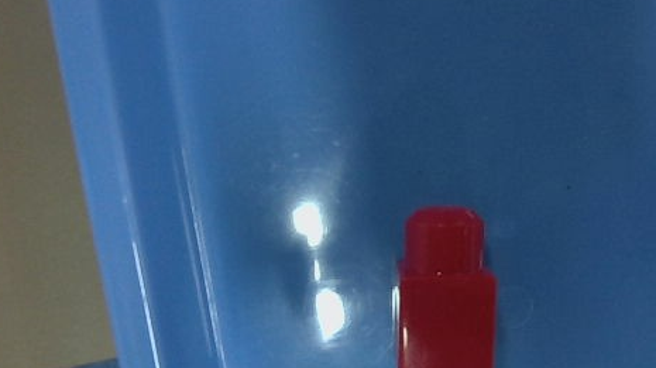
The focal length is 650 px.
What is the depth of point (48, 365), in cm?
24.0
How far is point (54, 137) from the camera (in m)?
0.225
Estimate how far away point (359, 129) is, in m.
0.229
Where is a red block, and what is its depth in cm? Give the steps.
Location: (447, 292)
Opposite edges: (399, 298), (495, 298)
Apparent size = 495 - 399 = 96 px
Physical size ≈ 3.1 cm
Depth = focal length · physical size / apparent size = 650 · 3.1 / 96 = 21.0 cm
